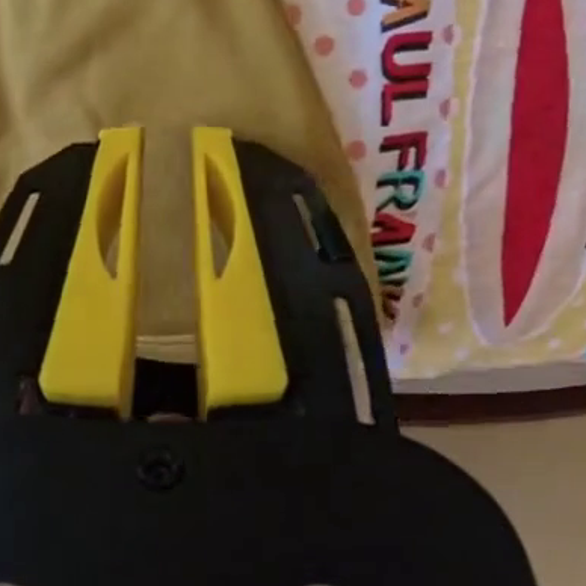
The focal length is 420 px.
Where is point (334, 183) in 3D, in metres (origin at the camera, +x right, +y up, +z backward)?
(0.021, 0.050, -0.199)

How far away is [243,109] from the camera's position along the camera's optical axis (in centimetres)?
17.9

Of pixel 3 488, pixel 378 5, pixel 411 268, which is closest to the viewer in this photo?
pixel 3 488

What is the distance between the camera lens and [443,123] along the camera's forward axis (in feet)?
0.64

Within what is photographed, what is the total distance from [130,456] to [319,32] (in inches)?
7.44

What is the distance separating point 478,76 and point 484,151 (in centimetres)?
3.7

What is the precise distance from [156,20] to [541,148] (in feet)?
0.67

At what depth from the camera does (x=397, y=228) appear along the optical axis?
0.22 m

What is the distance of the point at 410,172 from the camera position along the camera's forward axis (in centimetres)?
20.8

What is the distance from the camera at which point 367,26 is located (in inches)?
6.71

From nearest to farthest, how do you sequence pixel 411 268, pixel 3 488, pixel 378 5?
1. pixel 3 488
2. pixel 378 5
3. pixel 411 268

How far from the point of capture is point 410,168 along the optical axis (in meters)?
0.21

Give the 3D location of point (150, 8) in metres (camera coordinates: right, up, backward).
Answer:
(-0.062, 0.130, -0.155)

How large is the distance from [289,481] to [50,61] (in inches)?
8.85

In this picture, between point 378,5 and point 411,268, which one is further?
point 411,268

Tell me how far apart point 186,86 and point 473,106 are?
14.2cm

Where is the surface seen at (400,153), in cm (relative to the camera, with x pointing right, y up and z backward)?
(5.6, 6.5, -20.2)

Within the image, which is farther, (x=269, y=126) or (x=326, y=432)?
(x=269, y=126)

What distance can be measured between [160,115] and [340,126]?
3.52 inches

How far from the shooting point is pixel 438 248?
0.23 metres

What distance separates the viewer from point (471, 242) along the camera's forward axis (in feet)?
0.73

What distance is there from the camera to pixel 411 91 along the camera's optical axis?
186 millimetres

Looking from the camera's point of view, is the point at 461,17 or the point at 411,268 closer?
the point at 461,17
